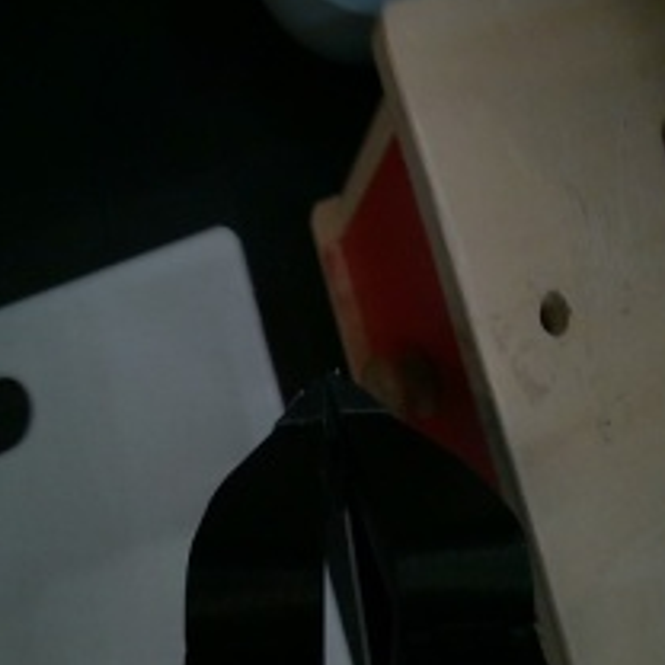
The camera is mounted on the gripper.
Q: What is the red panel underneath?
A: The red panel is under the edge of the light wooden top.
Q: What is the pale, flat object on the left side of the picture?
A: It looks like a white cutting board with a dark hole in it.
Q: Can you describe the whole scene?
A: A dark gripper reaches in from the bottom of a dimly lit view over a black surface. A white board with a hole lies to the left, and a light wooden piece with a red panel beneath its top stands to the right. Part of a pale bluish object shows at the top edge.
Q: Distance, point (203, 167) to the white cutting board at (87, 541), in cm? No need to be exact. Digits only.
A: 13
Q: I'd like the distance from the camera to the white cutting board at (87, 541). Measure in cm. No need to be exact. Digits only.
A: 19
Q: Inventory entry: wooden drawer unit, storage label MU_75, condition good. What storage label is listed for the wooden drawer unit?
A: MU_75
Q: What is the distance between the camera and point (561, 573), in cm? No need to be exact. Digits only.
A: 12
